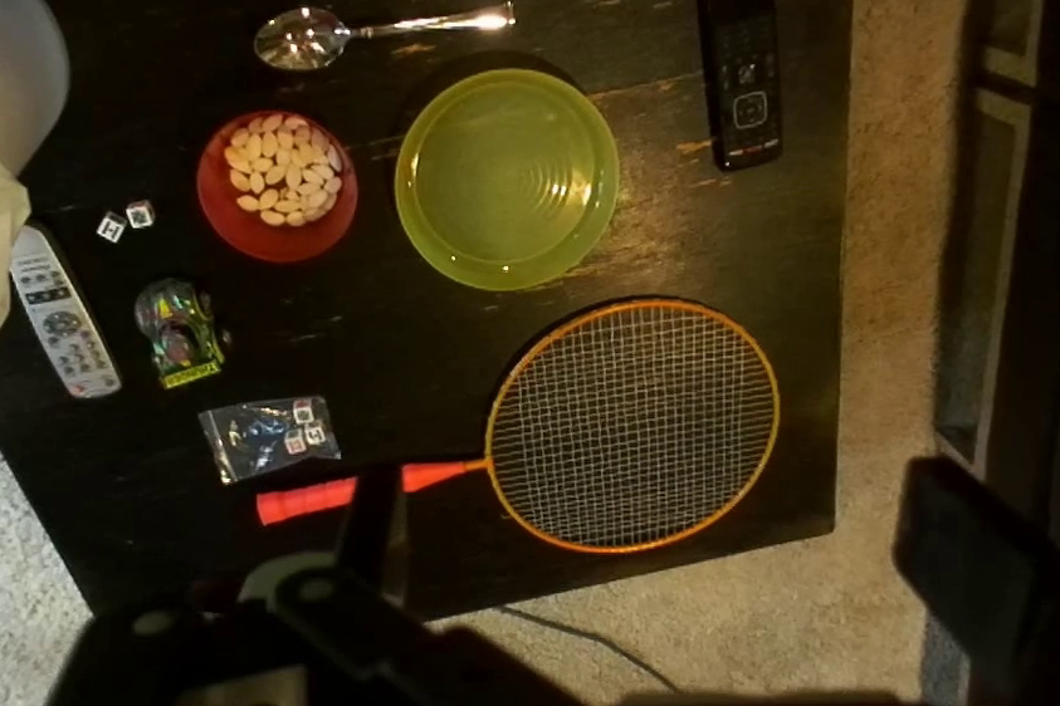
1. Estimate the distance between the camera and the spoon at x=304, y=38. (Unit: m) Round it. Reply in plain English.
0.68 m or so.
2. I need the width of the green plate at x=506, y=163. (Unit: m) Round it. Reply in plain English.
Just about 0.19 m.
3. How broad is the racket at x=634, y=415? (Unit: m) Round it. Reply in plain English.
roughly 0.30 m
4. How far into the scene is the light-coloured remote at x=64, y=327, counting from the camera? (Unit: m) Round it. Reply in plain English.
0.79 m, roughly.
